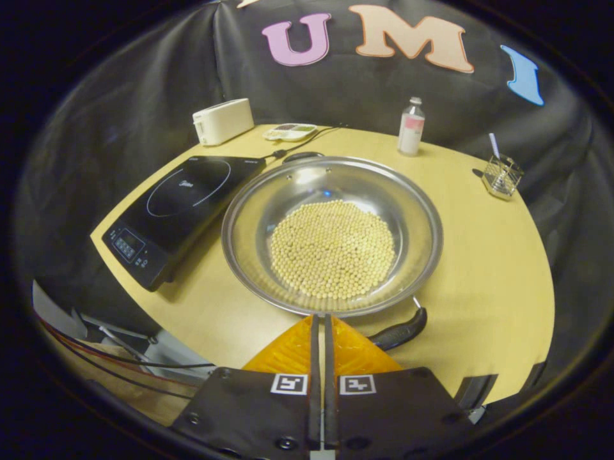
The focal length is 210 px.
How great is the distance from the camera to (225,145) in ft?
2.062

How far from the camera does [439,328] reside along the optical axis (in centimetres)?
17.5

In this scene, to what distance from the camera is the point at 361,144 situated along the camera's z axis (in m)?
0.560

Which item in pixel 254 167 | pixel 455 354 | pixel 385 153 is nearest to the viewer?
pixel 455 354

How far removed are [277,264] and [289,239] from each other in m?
0.045

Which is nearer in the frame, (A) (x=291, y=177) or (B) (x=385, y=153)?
(A) (x=291, y=177)

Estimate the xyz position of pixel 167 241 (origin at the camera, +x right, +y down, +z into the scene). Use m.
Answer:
(-0.206, 0.017, 0.251)

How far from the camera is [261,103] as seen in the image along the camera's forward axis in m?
0.730

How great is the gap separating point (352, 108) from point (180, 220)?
26.82 inches

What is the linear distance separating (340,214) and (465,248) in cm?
21.4

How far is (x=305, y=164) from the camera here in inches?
11.91

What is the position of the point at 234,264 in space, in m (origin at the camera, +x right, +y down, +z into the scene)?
(-0.079, 0.041, 0.210)

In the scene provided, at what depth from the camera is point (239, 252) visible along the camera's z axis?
0.229 m

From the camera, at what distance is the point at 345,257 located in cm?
25.9

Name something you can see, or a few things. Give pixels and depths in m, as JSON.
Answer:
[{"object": "flat black induction cooktop", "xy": [184, 198], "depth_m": 0.320}]

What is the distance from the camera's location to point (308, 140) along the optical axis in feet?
1.940

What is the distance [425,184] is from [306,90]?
60.0 cm

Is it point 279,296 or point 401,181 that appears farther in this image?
point 401,181
